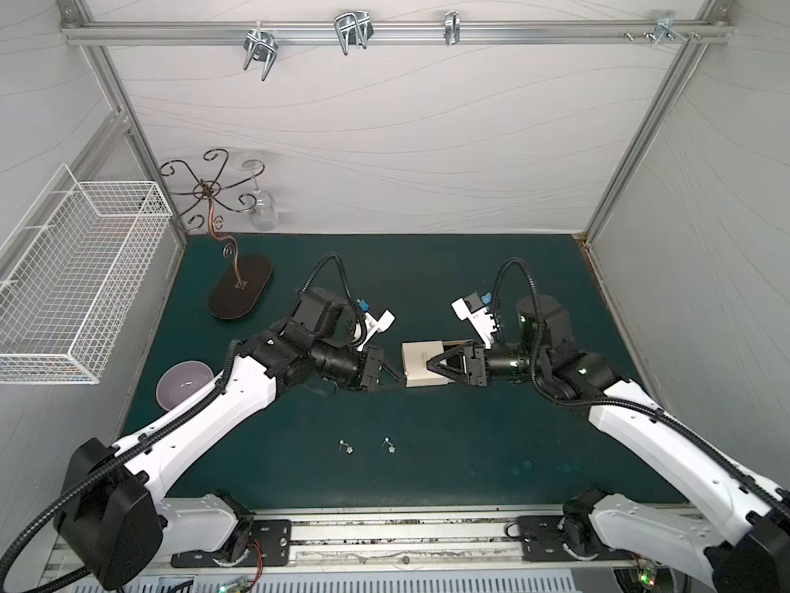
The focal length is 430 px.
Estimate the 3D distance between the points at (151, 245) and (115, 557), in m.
0.502
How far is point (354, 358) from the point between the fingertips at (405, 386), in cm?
11.1
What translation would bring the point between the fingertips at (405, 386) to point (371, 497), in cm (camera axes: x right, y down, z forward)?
-5.7, 22.9, 8.6
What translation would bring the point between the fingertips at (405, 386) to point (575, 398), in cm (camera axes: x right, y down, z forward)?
21.1, -2.4, -15.3
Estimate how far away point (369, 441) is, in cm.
86.1
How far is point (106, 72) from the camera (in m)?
0.869
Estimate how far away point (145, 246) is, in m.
0.745
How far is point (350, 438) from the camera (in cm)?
86.1
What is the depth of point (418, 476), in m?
0.828
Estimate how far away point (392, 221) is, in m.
1.211
